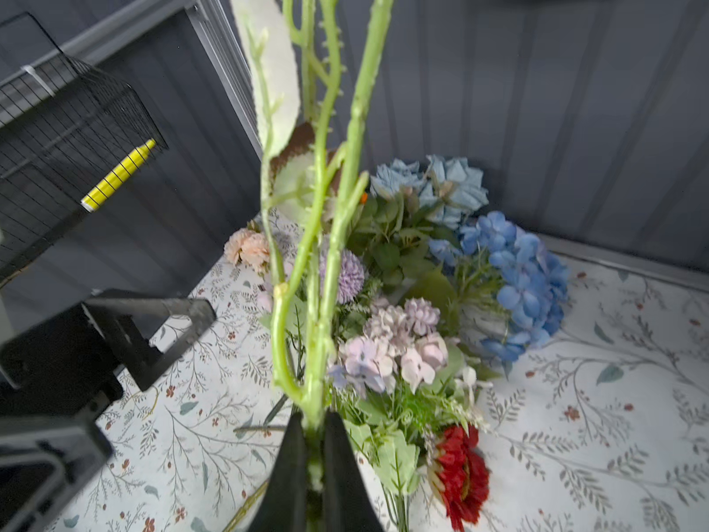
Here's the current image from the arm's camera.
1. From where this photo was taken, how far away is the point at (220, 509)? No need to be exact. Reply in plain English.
I'd estimate 36 cm.
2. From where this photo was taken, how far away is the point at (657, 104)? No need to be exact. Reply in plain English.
I'd estimate 32 cm.
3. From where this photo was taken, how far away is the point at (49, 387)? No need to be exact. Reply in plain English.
I'd estimate 14 cm.
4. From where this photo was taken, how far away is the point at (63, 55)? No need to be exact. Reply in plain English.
I'd estimate 34 cm.
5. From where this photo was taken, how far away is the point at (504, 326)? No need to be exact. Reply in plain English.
I'd estimate 42 cm.
